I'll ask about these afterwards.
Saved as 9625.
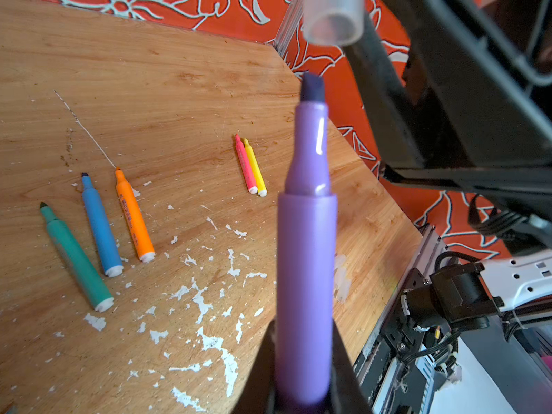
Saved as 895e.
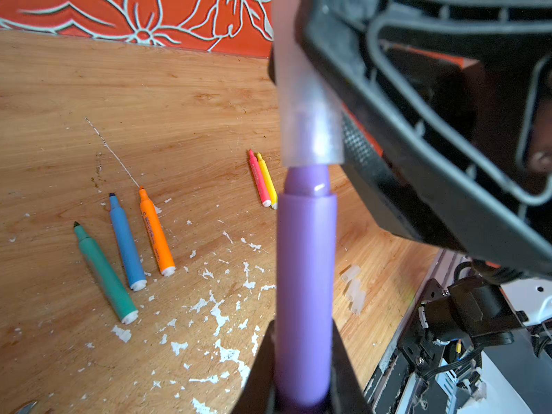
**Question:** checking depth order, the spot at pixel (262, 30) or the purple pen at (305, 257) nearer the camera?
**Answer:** the purple pen at (305, 257)

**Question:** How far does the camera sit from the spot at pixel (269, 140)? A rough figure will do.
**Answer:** 20 inches

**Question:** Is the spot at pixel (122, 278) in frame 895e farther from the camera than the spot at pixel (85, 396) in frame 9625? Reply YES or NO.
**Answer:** YES

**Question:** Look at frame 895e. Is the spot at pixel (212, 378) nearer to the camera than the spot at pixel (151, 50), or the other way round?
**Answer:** the spot at pixel (212, 378)

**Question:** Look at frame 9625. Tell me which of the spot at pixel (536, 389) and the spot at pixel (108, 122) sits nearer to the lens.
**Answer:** the spot at pixel (108, 122)

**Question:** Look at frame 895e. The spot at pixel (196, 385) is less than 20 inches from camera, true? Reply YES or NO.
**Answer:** YES

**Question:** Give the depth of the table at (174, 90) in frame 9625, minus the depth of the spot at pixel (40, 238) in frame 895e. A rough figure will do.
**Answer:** 7 inches

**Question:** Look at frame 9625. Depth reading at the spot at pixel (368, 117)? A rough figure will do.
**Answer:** 3 inches

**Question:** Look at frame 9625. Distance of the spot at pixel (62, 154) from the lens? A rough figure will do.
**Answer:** 12 inches

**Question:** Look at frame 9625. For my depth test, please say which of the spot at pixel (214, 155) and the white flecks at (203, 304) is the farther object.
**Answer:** the spot at pixel (214, 155)

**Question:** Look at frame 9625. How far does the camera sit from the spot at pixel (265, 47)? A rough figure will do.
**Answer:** 28 inches

